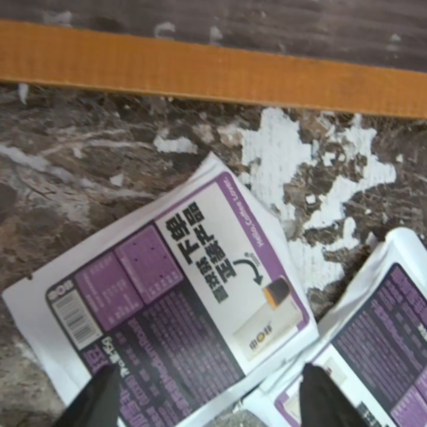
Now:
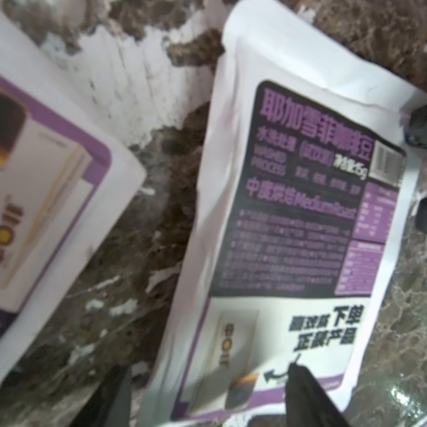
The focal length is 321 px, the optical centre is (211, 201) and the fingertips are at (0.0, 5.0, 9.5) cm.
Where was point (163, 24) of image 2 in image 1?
[324, 242]
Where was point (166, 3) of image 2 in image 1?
[327, 233]
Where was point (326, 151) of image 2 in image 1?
[415, 316]
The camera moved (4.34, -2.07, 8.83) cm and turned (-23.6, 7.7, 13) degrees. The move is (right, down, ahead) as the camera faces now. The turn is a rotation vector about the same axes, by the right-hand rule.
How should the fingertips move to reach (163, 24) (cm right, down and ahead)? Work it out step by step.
Match in image 1: (324, 242)
Lens distortion: small
Without the rotation = (324, 242) rotated by (23.6, -7.7, -13) degrees = (272, 86)
Shift in x = 272 − 163 = 109 px
Pixels from centre = 272 − 211 = 61 px
Depth = (focal length × move right − pixels from centre × move ahead) ÷ shift = (321 × 4.34 − 61 × 8.83) ÷ 109 = (1393.14 − 538.63) ÷ 109 = 854.51 ÷ 109 = 7.8 cm
Right of the camera ≈ -1.1 cm
Down from the camera ≈ -4.0 cm
From the fingertips = (right, down, depth) − fingertips = (-1.1, -4.0, 7.8) − (0.0, 5.0, 9.5) = (-1.1, -9.0, -1.7) cm
Between the fingers? no
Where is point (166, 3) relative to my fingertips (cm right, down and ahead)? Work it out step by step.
Match in image 1: (327, 233)
Lens distortion: small
Without the rotation = (327, 233) rotated by (23.6, -7.7, -13) degrees = (274, 76)
Shift in x = 274 − 166 = 108 px
Pixels from centre = 274 − 211 = 63 px
Depth = (focal length × move right − pixels from centre × move ahead) ÷ shift = (321 × 4.34 − 63 × 8.83) ÷ 108 = (1393.14 − 556.29) ÷ 108 = 836.85 ÷ 108 = 7.7 cm
Right of the camera ≈ -1.1 cm
Down from the camera ≈ -4.5 cm
From the fingertips = (right, down, depth) − fingertips = (-1.1, -4.5, 7.7) − (0.0, 5.0, 9.5) = (-1.1, -9.5, -1.8) cm
Between the fingers? no
